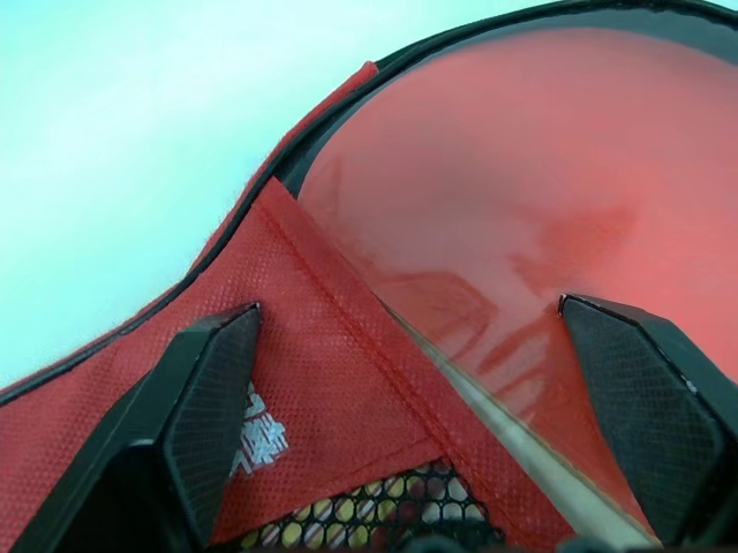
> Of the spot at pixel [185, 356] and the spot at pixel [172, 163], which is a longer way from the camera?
spot at pixel [172, 163]
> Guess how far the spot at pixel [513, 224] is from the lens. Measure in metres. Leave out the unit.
0.117
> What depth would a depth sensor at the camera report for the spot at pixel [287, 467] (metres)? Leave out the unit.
0.089
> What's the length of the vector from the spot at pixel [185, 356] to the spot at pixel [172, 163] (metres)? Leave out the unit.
0.086
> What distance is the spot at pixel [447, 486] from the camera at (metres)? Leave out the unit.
0.087
